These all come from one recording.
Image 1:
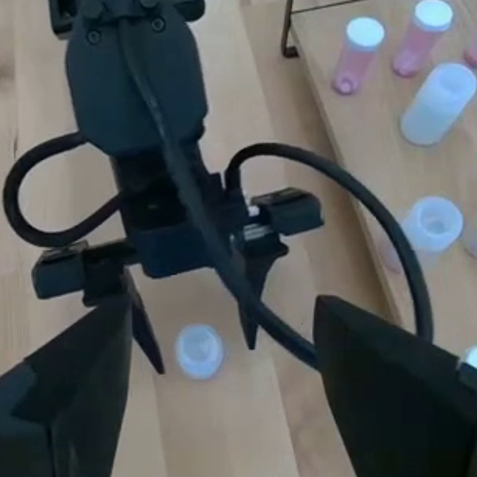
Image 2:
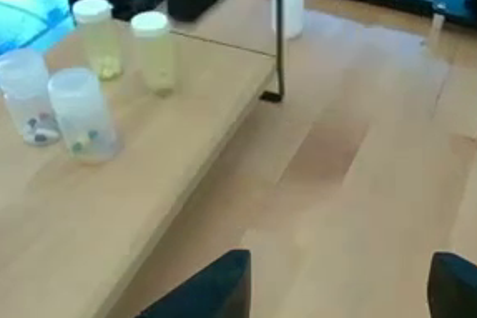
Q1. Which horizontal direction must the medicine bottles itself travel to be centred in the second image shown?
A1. right

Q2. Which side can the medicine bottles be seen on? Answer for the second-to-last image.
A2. right

